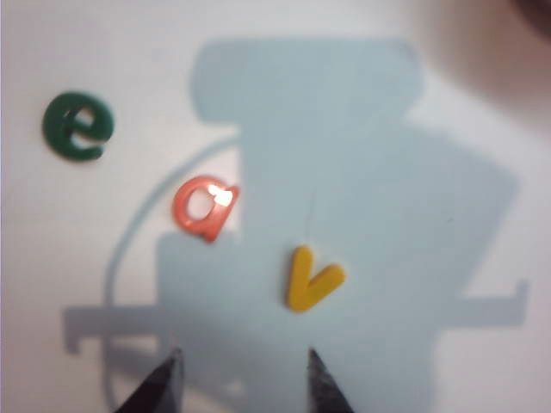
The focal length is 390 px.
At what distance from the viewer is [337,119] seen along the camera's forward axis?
0.149m

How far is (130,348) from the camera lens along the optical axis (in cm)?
16.1

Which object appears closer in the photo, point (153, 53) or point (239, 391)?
point (153, 53)

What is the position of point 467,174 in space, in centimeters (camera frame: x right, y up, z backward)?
(7.3, 1.2, -15.5)

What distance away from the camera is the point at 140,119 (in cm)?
14.6

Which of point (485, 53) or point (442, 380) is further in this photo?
point (442, 380)

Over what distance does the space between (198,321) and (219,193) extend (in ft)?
0.178

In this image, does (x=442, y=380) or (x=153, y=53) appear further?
(x=442, y=380)

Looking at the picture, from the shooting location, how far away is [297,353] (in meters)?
0.164

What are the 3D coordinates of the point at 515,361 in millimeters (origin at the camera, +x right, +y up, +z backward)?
(101, -67, -169)

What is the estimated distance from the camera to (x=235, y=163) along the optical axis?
0.494ft

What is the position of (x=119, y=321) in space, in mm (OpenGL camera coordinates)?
(-65, -47, -159)

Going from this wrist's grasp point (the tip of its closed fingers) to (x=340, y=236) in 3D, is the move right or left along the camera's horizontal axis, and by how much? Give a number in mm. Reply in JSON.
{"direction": "right", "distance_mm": 33}

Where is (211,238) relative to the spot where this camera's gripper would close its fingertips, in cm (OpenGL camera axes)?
(-1.8, 2.4, -5.6)

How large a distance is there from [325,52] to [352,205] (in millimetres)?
58

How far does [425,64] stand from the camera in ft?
0.483

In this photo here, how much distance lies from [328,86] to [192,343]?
11.6cm

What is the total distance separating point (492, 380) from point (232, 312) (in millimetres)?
116

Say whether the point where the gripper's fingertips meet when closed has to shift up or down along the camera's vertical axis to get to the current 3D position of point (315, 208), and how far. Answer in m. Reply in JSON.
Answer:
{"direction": "up", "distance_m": 0.036}

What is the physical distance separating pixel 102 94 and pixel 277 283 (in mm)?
98

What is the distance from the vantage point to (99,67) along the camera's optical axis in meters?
0.143

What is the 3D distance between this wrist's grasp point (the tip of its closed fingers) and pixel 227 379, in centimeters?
7.9

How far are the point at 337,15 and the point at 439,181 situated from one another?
74 millimetres

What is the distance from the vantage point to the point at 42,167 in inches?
5.82

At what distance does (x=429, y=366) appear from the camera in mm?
167
